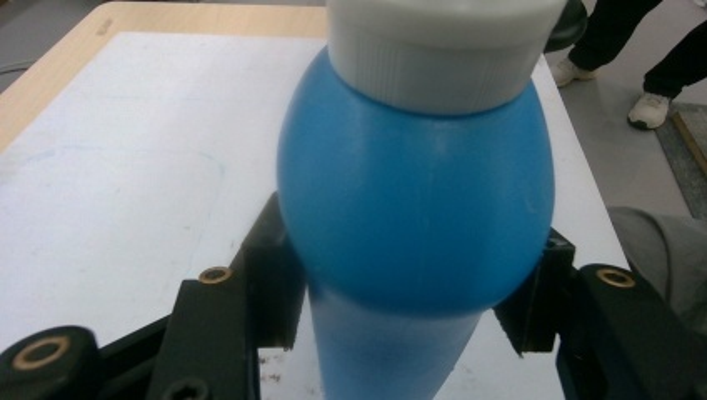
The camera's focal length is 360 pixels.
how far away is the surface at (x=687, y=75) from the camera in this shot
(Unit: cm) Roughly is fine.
109 centimeters.
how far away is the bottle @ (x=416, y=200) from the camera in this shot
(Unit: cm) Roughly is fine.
5 centimeters.
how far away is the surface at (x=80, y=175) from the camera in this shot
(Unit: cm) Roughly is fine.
30 centimeters.
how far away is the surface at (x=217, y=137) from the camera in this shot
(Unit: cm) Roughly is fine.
32 centimeters.
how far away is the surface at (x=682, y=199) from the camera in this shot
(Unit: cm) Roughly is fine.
102 centimeters.
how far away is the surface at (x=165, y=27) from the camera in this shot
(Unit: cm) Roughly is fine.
48 centimeters.
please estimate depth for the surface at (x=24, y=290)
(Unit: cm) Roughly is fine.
24 centimeters.
